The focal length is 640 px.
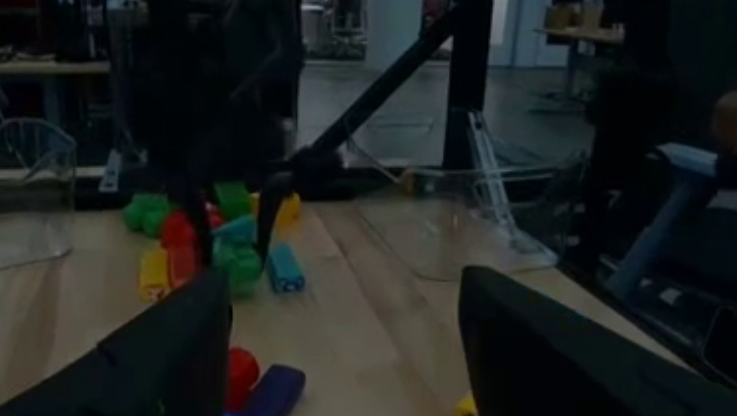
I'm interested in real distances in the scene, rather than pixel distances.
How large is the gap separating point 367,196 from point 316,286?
256mm

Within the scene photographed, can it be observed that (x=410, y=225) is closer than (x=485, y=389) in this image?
No

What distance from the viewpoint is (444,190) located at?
81.0 centimetres

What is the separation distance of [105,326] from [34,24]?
3578 mm

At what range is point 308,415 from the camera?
1.294ft

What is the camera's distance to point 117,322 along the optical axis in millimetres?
477

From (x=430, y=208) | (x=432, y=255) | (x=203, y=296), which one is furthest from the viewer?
(x=430, y=208)

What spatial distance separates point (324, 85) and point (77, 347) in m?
3.879

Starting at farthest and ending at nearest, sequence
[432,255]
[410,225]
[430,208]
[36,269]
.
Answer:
[430,208] > [410,225] > [432,255] > [36,269]

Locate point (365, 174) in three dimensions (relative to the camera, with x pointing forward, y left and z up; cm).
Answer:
(83.7, 0.6, 4.4)

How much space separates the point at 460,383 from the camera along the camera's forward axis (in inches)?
17.37

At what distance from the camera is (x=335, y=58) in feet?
14.659

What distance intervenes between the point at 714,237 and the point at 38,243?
5.179 ft

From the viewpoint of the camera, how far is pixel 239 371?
38.7 centimetres

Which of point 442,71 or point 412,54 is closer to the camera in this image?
point 412,54

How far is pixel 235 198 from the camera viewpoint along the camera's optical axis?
2.233ft

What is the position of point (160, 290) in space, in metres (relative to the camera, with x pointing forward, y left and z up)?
(0.517, 0.173, -0.069)

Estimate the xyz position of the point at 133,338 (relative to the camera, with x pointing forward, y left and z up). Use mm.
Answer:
(75, 29, -16)

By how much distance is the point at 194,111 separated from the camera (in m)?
0.490

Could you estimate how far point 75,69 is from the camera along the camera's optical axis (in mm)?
2691

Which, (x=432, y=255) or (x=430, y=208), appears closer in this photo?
(x=432, y=255)

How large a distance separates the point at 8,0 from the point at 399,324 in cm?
376.3

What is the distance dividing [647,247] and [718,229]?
364 millimetres
